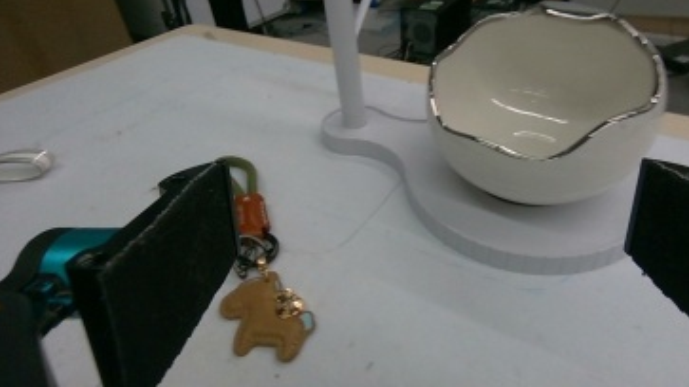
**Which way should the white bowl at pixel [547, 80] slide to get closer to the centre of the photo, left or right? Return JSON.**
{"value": "left"}

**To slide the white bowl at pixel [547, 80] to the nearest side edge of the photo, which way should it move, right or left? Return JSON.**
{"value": "right"}

